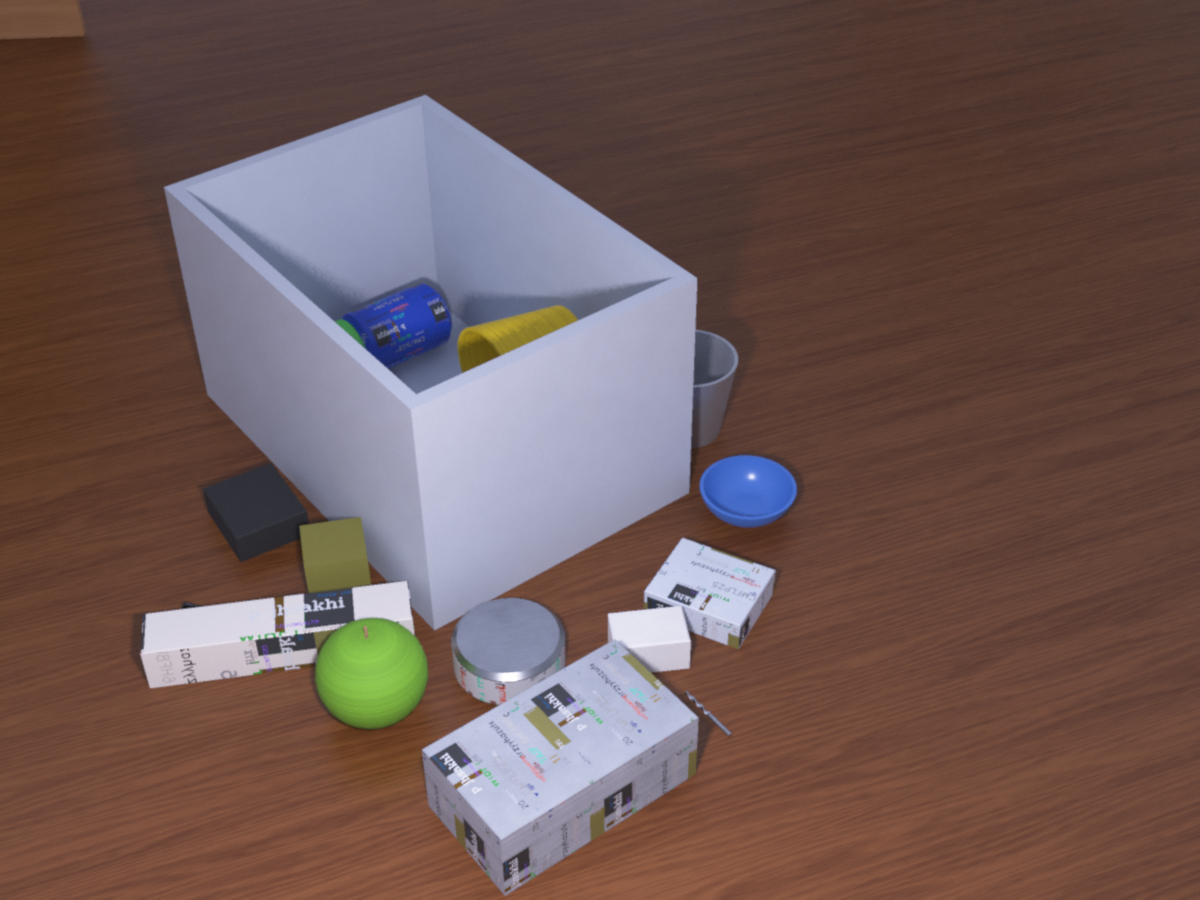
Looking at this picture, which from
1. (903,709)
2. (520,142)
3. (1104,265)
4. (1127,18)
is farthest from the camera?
(1127,18)

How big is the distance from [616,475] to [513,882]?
36.0 centimetres

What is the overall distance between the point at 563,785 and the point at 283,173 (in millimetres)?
623

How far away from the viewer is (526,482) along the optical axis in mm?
1227

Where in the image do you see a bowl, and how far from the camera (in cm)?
(748,490), 136.6 cm

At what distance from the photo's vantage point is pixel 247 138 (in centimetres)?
184.6

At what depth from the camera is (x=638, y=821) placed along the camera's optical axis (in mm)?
1109

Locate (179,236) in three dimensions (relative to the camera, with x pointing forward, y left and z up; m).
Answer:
(1.358, 0.356, 0.181)

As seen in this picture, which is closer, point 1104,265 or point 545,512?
point 545,512

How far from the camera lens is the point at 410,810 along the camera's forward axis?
111.8 cm

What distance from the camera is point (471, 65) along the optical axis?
1.982m

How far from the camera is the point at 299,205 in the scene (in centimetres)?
141.9

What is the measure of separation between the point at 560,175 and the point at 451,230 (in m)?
0.309

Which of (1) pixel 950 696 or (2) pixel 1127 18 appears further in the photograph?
(2) pixel 1127 18

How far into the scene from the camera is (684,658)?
1.208 metres

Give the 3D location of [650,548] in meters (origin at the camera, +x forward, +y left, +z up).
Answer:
(1.318, -0.042, -0.081)

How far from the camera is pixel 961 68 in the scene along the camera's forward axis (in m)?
1.967

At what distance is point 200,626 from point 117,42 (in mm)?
1106
